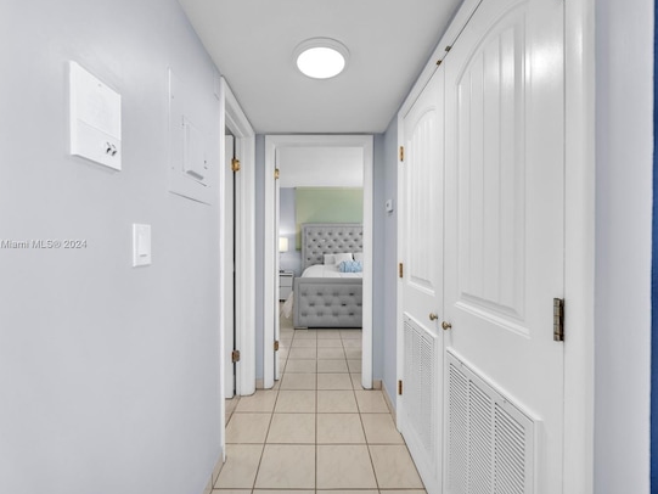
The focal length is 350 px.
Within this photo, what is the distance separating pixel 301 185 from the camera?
701 cm

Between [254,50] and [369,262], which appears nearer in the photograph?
[254,50]

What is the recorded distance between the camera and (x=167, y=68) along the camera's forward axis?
1.21 metres

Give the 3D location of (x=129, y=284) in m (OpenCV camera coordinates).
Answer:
(-0.57, 0.10, 0.99)

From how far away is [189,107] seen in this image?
1413mm

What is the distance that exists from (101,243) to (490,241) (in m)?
1.09

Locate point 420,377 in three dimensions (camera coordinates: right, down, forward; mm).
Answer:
(470, 676, 1841)

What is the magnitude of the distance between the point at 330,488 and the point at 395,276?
1283 mm

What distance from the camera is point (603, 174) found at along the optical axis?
0.72 meters

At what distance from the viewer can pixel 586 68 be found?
0.72 m

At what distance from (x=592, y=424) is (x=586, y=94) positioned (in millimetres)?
676

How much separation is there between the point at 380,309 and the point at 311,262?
4.30 m

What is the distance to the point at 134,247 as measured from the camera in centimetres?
100

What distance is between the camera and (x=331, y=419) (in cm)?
242

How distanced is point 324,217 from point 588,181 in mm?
6631

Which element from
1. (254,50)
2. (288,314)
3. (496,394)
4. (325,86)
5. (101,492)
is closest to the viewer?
(101,492)

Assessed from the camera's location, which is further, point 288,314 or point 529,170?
point 288,314

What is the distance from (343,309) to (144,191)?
159 inches

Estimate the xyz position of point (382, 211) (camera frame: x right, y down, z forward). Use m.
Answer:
(0.43, -0.29, 2.89)

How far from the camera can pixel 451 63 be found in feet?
4.59

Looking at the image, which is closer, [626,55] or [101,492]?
[626,55]

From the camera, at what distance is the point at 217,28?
145cm

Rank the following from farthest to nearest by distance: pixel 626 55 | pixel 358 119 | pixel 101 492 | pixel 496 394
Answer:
pixel 358 119 > pixel 496 394 > pixel 101 492 > pixel 626 55
